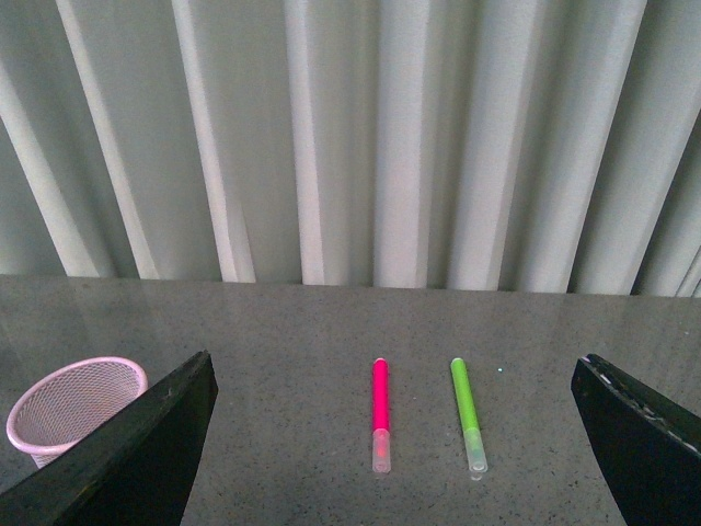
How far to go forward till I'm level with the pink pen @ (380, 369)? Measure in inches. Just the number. 11.1
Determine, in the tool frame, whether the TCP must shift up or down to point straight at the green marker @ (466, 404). down
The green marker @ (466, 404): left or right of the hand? right
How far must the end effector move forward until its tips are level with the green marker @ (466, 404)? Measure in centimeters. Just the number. 23.1
